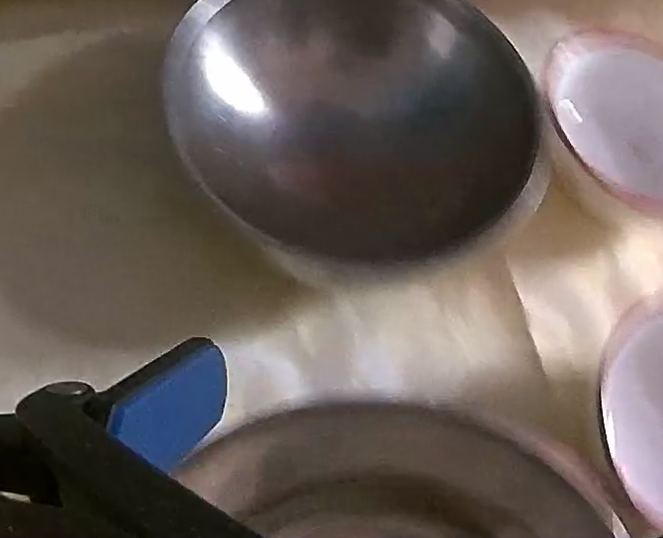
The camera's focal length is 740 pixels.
Can you tell how far the point at (287, 54) is from the camera? I need it in mm. Return JSON.
Answer:
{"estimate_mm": 251}
Which one is more in the foreground, the point at (429, 336) or the point at (353, 261)? Return JSON.
Answer:
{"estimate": "point at (353, 261)"}
what depth is the point at (276, 375) at
I need it in mm. Return JSON.
Answer:
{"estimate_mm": 237}
Depth to the point at (398, 156), please. I need it in mm. Return JSON.
Answer:
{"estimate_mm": 253}
What's the distance to the point at (260, 17) from the camera position? I need it in mm. Return JSON.
Answer:
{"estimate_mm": 245}
I want to know how far the point at (83, 291) is from the camera. I need it in mm. Return JSON.
Answer:
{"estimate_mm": 238}
